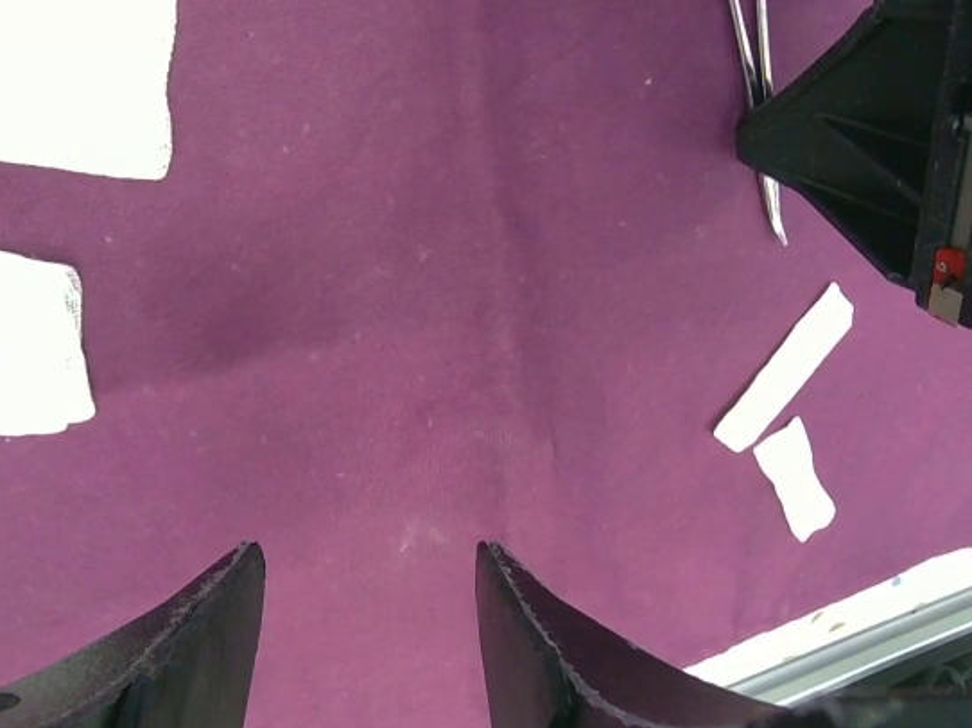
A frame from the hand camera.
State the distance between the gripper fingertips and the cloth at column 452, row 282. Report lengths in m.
0.093

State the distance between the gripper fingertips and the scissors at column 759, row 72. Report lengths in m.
0.184

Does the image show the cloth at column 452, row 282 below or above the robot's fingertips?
above

